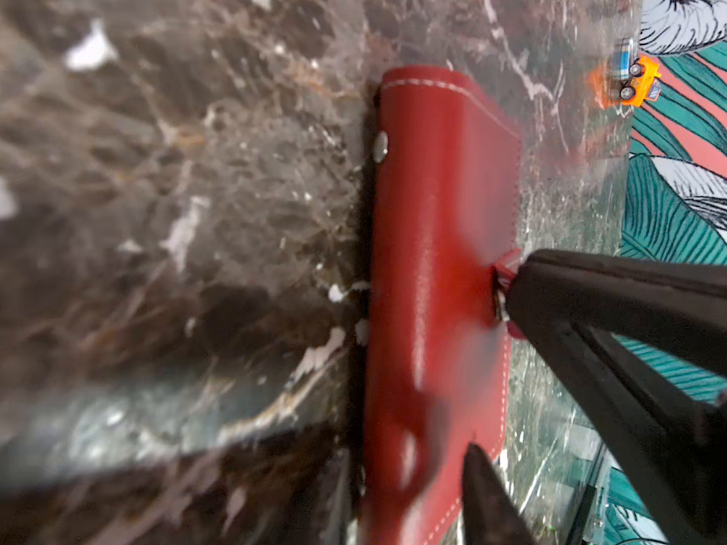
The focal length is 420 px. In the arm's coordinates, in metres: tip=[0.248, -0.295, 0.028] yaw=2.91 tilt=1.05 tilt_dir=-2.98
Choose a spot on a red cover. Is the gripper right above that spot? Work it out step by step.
Red cover: at (447, 177)
Going straight down, the gripper lands at: (402, 467)
Offset right in the image ≈ 0.012 m
Offset up in the image ≈ 0.061 m
Image right, in the arm's axes = (cos(yaw), sin(yaw)) = (cos(2.91), sin(2.91)) = (-0.973, 0.230)
Image up, in the arm's axes = (-sin(yaw), cos(yaw)) = (-0.230, -0.973)
Move = offset right × image right + offset up × image up = 0.012 × (-0.973, 0.230) + 0.061 × (-0.230, -0.973) = (-0.026, -0.057) m
Target = tip + move = (0.248, -0.295) + (-0.026, -0.057) = (0.222, -0.352) m
Length of the move = √((-0.026)² + (-0.057)²) = 0.063 m
Lined up (within 0.02 m)? 0.063 ≥ 0.02, so no
